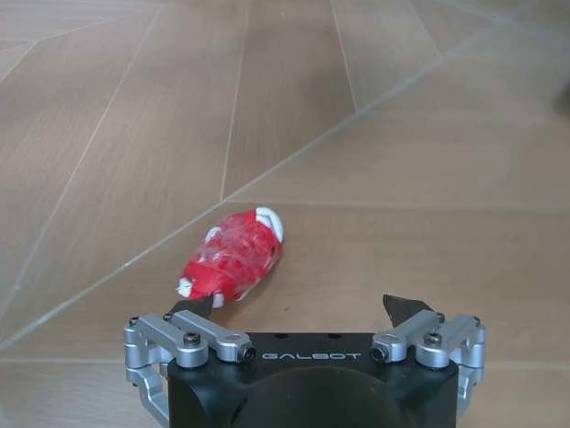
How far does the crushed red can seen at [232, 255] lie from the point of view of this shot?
24.0 centimetres
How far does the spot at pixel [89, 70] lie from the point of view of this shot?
46.2 centimetres
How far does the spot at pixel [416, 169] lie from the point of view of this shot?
35.5 centimetres
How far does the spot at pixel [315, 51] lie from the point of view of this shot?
50.7 centimetres
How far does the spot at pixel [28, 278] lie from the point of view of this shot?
26.7 centimetres
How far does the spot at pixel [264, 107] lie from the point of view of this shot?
41.7 centimetres
